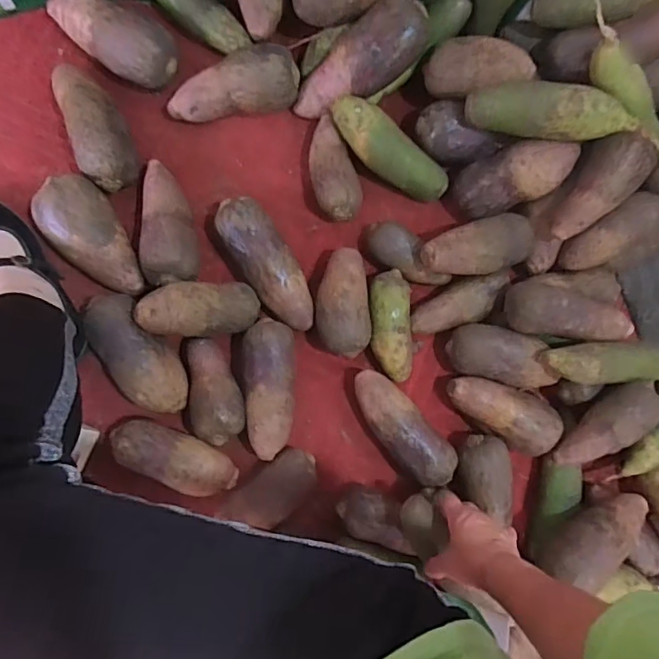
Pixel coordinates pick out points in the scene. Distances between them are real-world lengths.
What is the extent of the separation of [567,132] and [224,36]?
450 mm

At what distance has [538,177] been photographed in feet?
2.13

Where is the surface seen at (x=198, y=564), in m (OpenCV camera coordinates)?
(-0.086, 0.154, 0.324)

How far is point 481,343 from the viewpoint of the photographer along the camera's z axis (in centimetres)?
66.1

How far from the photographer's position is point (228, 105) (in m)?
0.65

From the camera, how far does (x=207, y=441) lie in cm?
60.7

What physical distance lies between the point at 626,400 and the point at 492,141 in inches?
15.27

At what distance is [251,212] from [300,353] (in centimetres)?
19.6

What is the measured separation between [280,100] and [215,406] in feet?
1.33

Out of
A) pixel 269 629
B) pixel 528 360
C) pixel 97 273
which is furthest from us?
pixel 528 360

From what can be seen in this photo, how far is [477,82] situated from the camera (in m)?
0.65

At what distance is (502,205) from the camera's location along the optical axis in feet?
2.24

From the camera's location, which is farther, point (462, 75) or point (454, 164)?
point (454, 164)

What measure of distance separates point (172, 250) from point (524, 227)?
45.1 cm

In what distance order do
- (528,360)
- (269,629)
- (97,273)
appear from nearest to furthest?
(269,629), (97,273), (528,360)

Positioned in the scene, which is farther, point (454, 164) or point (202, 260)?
point (454, 164)

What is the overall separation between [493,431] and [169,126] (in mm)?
606

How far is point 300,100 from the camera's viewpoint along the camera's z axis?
678 millimetres

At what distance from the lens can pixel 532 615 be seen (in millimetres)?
426

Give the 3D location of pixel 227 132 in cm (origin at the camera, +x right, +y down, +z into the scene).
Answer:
(-14.3, -27.3, 69.7)

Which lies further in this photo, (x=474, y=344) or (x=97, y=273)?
(x=474, y=344)

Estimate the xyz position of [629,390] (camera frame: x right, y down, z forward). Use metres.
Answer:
(0.404, 0.082, 0.685)

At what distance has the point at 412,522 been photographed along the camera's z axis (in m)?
0.60
